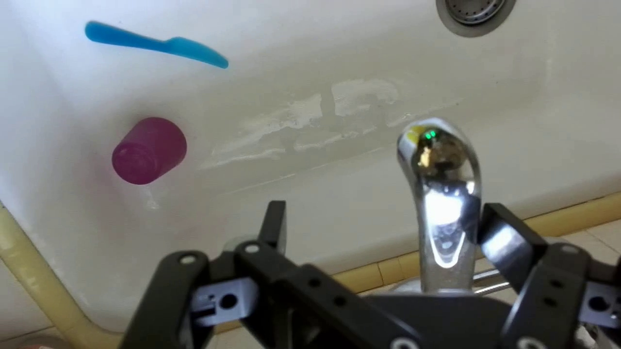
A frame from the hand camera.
Is the point at (144, 93) nearer to the camera than the spout at (446, 209), or the other way round? Answer in JSON. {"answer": "spout at (446, 209)"}
How much is the distance from the spout at (446, 209) to the slim blue knife at (155, 44)? Use inches. Answer in JSON. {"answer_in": 17}
I want to know how far the slim blue knife at (155, 44) is from the camera. Use inches. Answer in JSON. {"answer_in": 18}
How much distance lies between the tapered purple cup at (149, 150) and the point at (516, 91), point to point? Use inches. Answer in JSON. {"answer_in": 20}
What depth would a depth sensor at the camera report for the tapered purple cup at (149, 150)? Use inches. Answer in JSON. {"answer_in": 17}
Please estimate how far the point at (158, 142) lies from the point at (144, 93). Use inches. Answer in JSON. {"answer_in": 3}
Which is the closer of the two, the point at (448, 139) or the point at (516, 91)? Answer in JSON. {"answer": "point at (448, 139)"}
How much farther from the viewer is the point at (349, 157) than the point at (158, 142)? Use inches. Answer in JSON. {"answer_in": 3}
